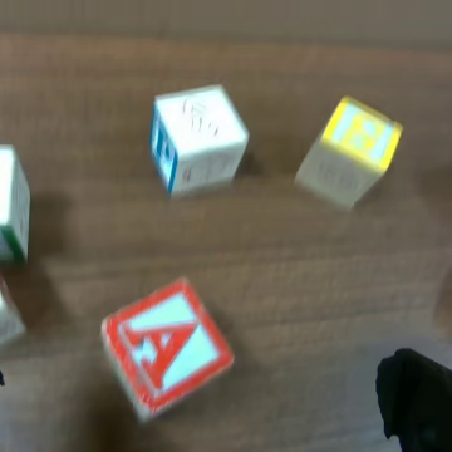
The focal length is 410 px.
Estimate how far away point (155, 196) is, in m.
0.18
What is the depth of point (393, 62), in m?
0.25
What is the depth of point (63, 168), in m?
0.18
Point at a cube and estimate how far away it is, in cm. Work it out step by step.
Pixel: (166, 345)
Edge pixels: (138, 300), (190, 393)
Span in the image = √((190 - 138)² + (393 - 300)²) = 107 px
True span ≈ 3.3 cm
Depth = focal length × true span / span in the image = 410 × 3.3 / 107 = 12.6 cm
